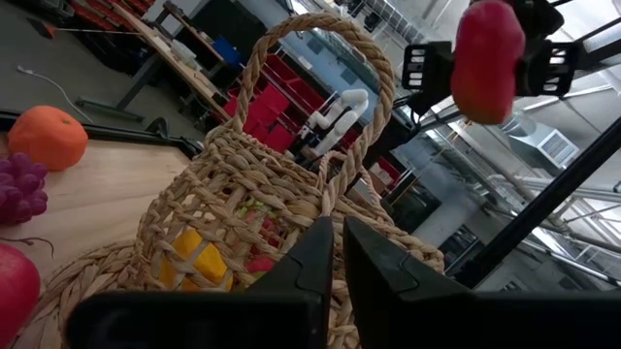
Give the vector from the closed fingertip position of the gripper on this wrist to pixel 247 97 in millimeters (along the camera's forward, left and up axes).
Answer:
(123, 58, 78)

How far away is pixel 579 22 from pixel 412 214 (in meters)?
2.614

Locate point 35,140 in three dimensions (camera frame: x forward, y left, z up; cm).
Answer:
(35.3, 31.6, 4.3)

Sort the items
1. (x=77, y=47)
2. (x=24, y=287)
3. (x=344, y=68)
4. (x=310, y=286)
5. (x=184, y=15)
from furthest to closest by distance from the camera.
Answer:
(x=344, y=68), (x=184, y=15), (x=77, y=47), (x=24, y=287), (x=310, y=286)

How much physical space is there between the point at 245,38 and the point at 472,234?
379.6cm

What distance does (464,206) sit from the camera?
4.082 meters

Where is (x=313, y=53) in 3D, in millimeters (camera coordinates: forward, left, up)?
(4053, -8, 1601)

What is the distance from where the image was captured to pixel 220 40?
11.400 feet

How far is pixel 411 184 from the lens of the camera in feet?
13.605

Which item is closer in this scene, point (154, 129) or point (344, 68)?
point (154, 129)

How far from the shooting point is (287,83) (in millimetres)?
3384

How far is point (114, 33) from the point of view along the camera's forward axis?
3.092m

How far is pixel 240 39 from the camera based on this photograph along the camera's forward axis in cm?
383.9

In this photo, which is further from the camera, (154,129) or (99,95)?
(99,95)

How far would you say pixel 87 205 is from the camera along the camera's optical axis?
38.5 centimetres

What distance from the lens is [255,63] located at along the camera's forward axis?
0.727ft

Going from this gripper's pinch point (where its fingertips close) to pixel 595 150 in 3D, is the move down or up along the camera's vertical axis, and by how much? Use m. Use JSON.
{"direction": "up", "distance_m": 0.077}

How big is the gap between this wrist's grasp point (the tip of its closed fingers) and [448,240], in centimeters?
443.8

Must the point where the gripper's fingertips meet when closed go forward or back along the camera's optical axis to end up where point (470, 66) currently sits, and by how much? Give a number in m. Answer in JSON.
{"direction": "forward", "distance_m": 0.215}

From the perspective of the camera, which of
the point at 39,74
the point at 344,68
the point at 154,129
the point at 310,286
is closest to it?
the point at 310,286

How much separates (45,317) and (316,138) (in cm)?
222.1

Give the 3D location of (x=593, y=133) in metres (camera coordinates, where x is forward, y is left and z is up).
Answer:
(2.552, -2.302, 0.363)

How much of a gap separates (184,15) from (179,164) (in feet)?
11.262

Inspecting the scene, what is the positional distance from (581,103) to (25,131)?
3340mm

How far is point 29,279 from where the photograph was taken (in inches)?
8.25

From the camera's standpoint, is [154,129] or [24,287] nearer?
[24,287]

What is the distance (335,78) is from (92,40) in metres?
2.633
